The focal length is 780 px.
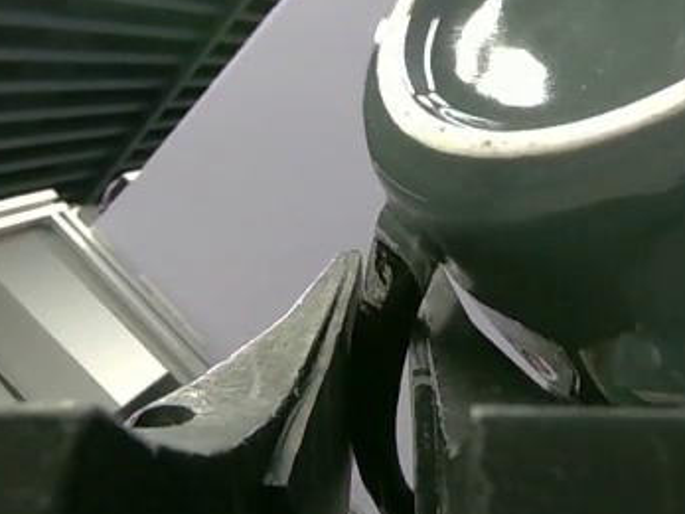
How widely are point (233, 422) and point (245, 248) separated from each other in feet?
2.373

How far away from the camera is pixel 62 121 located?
10.825 ft

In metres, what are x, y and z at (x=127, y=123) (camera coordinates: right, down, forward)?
(-0.997, -0.627, 3.676)

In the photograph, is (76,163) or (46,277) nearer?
(46,277)

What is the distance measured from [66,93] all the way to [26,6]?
597 mm

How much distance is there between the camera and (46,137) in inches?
131.03

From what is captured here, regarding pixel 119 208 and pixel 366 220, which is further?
pixel 119 208

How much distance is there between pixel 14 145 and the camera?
3225 millimetres

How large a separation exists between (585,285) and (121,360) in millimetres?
3385

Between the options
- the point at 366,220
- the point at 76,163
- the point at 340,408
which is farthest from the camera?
the point at 76,163

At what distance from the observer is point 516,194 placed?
0.091m

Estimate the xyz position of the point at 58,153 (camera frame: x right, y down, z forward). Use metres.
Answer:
(-1.246, -0.464, 3.510)

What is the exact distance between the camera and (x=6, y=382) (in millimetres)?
3128

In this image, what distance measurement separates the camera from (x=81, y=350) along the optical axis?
324.5cm

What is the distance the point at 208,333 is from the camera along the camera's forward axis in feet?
2.702

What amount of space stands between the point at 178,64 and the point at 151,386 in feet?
9.209

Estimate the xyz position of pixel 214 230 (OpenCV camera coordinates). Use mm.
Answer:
(-128, -29, 803)

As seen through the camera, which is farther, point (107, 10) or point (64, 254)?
point (107, 10)

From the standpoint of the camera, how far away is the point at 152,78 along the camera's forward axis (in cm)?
349.1

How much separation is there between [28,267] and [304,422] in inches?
139.67

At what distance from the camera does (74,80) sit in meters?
3.077

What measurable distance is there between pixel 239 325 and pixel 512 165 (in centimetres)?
73.2

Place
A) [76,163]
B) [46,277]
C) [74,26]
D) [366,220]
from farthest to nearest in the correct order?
[76,163]
[46,277]
[74,26]
[366,220]
